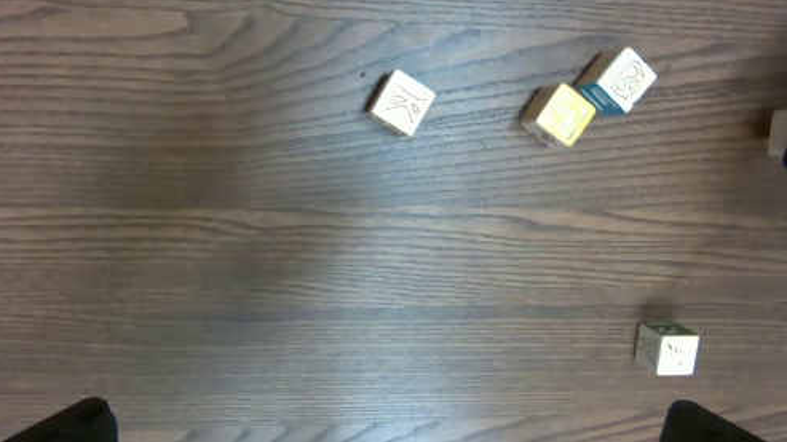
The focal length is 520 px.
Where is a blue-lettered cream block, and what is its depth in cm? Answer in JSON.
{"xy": [618, 78], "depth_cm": 32.6}
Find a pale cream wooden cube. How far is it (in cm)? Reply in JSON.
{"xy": [401, 106], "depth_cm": 31.4}
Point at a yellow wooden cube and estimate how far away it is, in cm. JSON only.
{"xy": [557, 117], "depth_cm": 32.7}
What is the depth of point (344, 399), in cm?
38.3
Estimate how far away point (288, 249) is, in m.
0.354
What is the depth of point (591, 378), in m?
0.405
